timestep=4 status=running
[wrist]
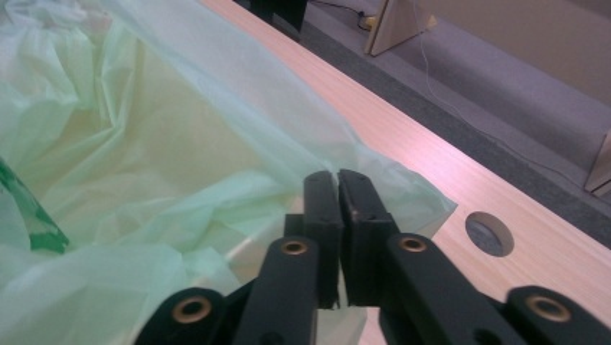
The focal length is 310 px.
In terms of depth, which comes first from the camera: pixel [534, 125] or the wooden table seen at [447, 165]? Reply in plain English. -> Between pixel [534, 125] and the wooden table seen at [447, 165], the one closer to the camera is the wooden table seen at [447, 165].
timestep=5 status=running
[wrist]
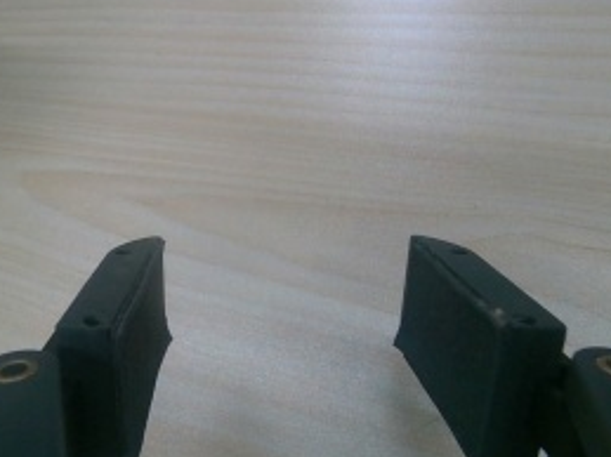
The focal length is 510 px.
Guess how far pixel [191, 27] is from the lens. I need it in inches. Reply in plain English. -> The picture puts pixel [191, 27] at a depth of 8.1 inches.
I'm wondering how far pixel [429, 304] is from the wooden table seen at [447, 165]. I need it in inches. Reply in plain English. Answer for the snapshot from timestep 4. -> A string stretched from the wooden table seen at [447, 165] to pixel [429, 304] would measure 13.4 inches.
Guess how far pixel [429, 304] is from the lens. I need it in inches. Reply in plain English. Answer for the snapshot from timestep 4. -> In camera coordinates, pixel [429, 304] has a depth of 2.0 inches.
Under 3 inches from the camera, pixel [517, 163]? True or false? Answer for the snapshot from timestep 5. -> false
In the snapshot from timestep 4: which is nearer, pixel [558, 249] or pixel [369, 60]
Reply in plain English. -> Of pixel [558, 249] and pixel [369, 60], the camera is closer to pixel [558, 249].
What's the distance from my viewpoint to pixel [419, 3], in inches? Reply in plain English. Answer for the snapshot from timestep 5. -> The picture puts pixel [419, 3] at a depth of 7.7 inches.
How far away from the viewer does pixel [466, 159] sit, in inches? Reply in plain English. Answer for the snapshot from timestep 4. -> The distance from the camera to pixel [466, 159] is 14.6 inches.
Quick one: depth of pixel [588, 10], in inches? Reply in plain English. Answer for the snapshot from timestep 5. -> Pixel [588, 10] appears at a camera distance of 7.3 inches.
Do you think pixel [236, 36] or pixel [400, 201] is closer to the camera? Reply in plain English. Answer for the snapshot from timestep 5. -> Of pixel [400, 201] and pixel [236, 36], the one nearer the lens is pixel [400, 201].
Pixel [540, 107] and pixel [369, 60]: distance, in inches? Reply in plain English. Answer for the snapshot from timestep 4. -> distance from pixel [540, 107] to pixel [369, 60] is roughly 37.5 inches
